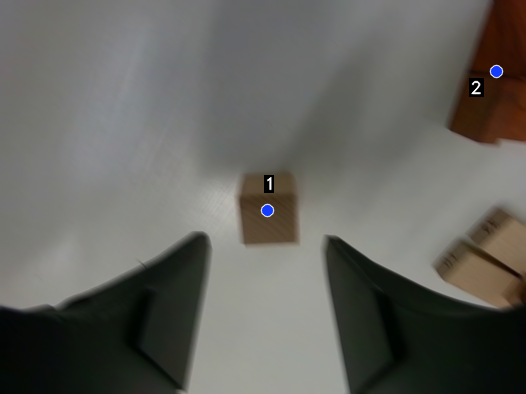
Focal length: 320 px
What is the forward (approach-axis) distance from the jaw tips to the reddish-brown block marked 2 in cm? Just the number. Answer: 5.6
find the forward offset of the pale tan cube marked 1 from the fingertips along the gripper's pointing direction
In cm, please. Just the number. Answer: 2.2
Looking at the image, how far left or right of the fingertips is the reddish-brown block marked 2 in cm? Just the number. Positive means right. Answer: 10.6
